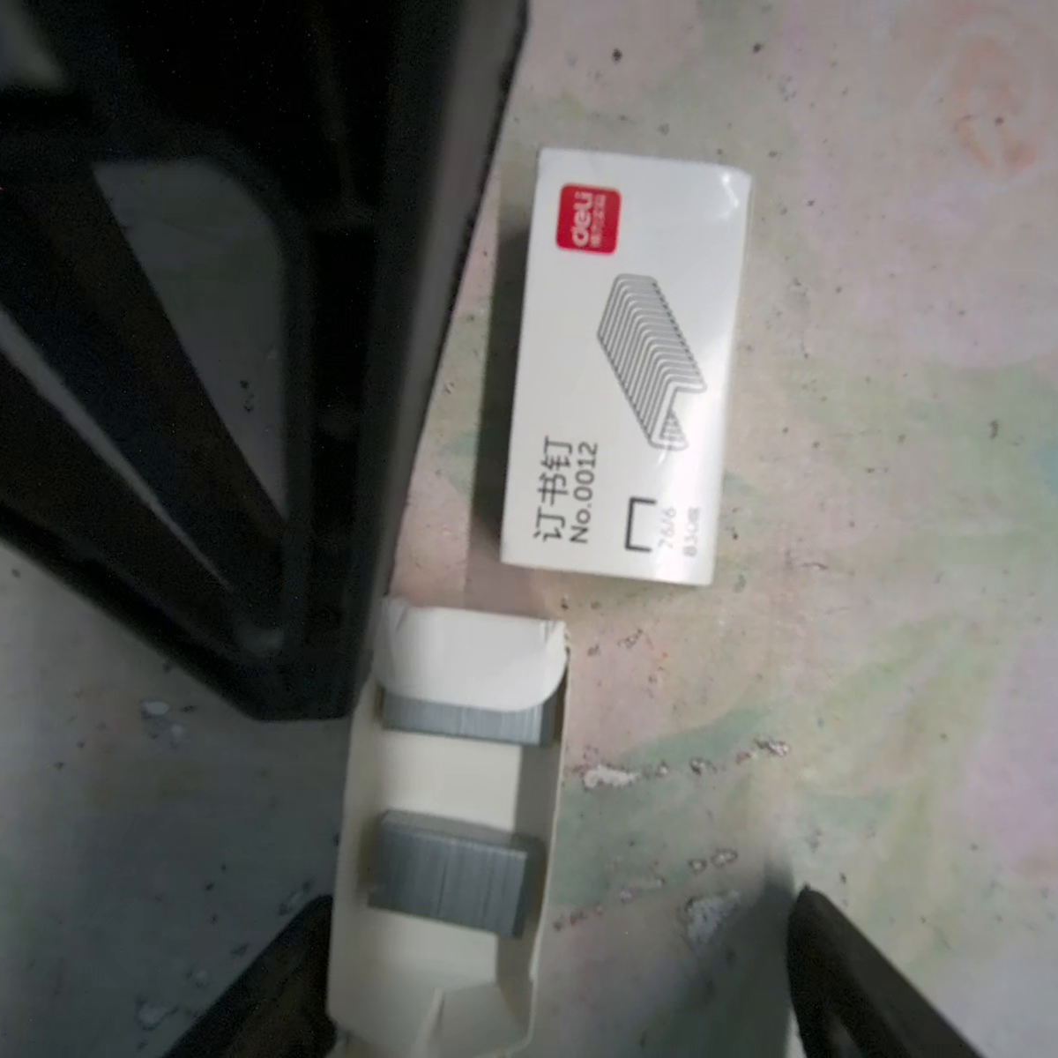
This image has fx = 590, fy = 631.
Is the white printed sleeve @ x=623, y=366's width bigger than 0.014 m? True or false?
true

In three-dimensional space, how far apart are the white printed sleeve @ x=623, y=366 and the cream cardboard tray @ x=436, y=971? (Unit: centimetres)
I'd say 8.3 cm.

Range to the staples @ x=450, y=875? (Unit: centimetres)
About 8.2 cm from the camera.

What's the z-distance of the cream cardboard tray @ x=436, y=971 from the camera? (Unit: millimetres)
That's 84 mm.

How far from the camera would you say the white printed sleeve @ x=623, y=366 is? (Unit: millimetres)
That's 81 mm.

